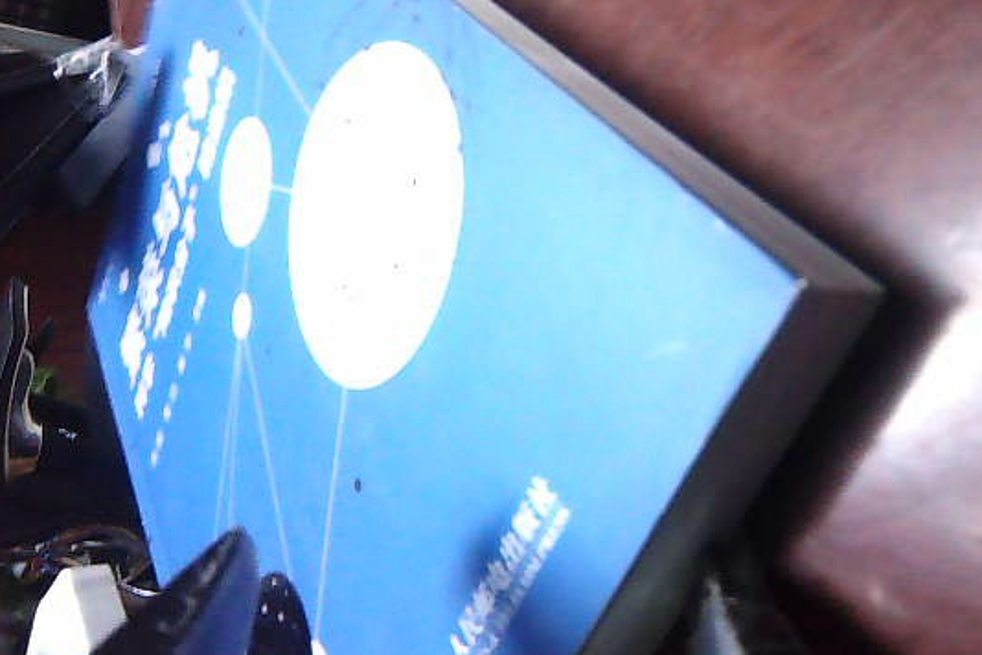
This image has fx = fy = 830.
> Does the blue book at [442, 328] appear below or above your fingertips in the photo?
Above.
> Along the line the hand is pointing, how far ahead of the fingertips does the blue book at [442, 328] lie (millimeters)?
29 millimeters.
